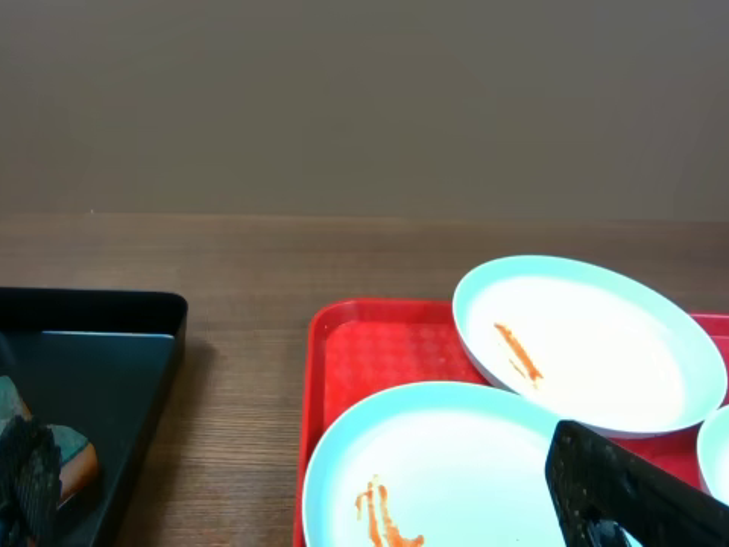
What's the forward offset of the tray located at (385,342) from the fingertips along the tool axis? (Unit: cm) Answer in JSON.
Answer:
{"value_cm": 26.0}
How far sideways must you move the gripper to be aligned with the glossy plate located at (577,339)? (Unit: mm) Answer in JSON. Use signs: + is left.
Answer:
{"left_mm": -218}
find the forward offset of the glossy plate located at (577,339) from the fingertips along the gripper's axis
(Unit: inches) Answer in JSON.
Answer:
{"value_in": 10.1}
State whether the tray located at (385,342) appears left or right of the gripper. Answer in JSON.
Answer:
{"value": "right"}
